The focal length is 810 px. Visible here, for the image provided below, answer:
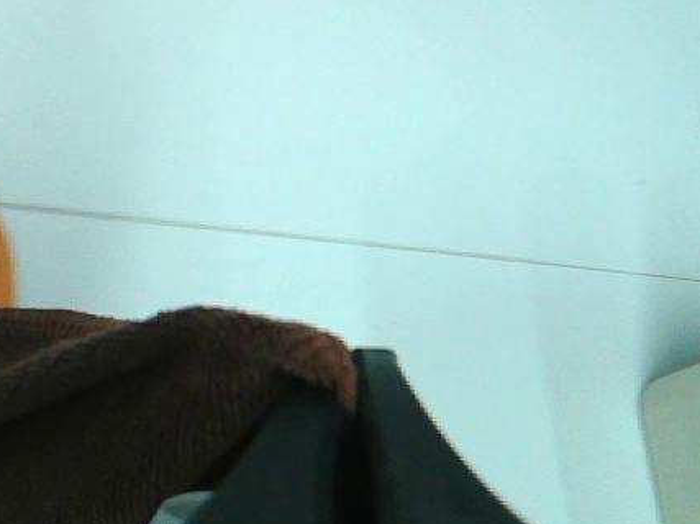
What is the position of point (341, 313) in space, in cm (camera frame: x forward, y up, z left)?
(59.6, -3.8, 0.6)

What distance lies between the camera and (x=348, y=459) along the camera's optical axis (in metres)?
0.103

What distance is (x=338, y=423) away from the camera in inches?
3.85

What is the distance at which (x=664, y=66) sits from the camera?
0.882 metres

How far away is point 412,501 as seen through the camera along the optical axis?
8.0cm

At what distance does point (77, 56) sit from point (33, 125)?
0.064m

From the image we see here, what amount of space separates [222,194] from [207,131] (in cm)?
5.0

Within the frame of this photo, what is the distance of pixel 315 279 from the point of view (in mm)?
594

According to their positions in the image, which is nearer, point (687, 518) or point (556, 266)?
point (687, 518)

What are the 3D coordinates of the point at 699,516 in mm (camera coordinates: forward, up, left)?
(644, -193, -266)

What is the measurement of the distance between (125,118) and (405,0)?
0.987ft

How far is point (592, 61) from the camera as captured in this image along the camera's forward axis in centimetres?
82.6

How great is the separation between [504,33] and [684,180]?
0.804ft

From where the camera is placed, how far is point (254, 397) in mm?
111

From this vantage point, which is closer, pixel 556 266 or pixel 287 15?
pixel 287 15

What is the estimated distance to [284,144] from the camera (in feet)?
2.019

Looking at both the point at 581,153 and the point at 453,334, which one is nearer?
the point at 453,334

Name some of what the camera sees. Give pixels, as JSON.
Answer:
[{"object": "dark brown towel", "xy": [35, 431]}]
